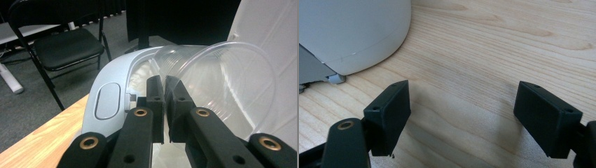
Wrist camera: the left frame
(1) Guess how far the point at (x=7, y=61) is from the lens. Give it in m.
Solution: 1.483 m
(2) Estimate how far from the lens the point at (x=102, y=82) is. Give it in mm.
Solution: 156 mm
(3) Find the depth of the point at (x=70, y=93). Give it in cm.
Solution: 124.4 cm
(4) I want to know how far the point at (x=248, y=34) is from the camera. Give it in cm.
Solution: 16.6 cm
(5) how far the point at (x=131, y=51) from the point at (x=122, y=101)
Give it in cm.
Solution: 160.8 cm
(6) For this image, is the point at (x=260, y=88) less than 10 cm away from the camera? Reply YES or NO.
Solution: NO
